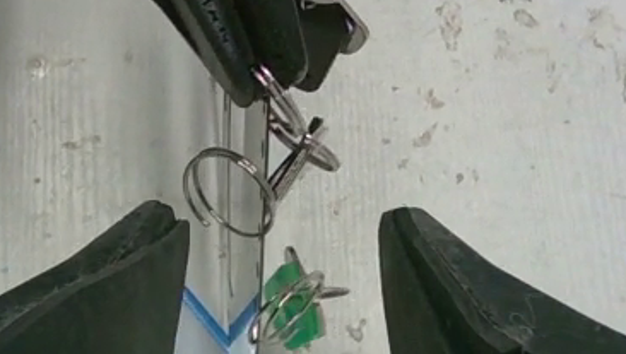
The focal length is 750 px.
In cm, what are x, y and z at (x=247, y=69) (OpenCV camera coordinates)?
(-1.2, -2.0, 13.4)

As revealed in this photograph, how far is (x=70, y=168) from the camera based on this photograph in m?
0.28

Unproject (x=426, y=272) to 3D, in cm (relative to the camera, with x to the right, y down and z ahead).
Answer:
(1.6, 1.3, 10.5)

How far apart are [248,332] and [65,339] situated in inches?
7.53

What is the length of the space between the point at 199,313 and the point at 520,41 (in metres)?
0.17

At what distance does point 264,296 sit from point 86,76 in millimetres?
110

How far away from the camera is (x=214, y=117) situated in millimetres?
289

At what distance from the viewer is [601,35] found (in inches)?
12.27

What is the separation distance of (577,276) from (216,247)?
137 millimetres

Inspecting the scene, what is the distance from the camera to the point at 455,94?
0.30 m

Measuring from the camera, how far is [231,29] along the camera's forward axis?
5.03 inches

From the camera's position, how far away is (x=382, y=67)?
29.9cm

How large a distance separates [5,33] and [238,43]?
19.5 cm

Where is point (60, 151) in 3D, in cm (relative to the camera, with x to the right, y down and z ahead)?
(-9.6, -1.0, 27.9)

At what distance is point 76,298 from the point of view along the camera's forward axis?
3.68 inches

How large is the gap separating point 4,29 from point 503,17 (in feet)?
0.67

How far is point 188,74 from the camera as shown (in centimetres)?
29.1

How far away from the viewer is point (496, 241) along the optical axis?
287 millimetres
